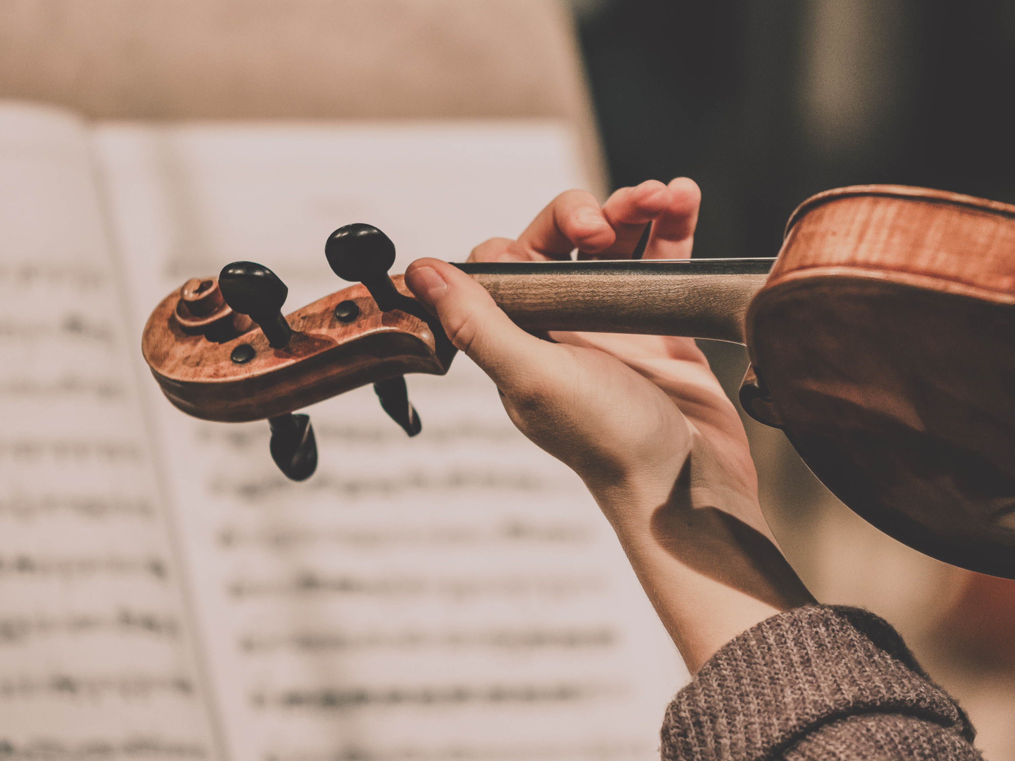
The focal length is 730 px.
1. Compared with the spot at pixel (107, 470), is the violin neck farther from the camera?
no
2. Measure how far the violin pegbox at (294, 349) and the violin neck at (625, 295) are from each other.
A string stretched from the violin pegbox at (294, 349) to the violin neck at (625, 295) would measure 12.2cm.
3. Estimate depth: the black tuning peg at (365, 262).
The distance from the camera to the black tuning peg at (365, 262) is 23.5cm.
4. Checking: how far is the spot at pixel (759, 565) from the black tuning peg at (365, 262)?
The actual distance between the spot at pixel (759, 565) and the black tuning peg at (365, 262) is close to 18.0cm.
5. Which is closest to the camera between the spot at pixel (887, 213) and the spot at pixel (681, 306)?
For the spot at pixel (887, 213) versus the spot at pixel (681, 306), closer to the camera is the spot at pixel (887, 213).
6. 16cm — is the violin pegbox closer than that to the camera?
no
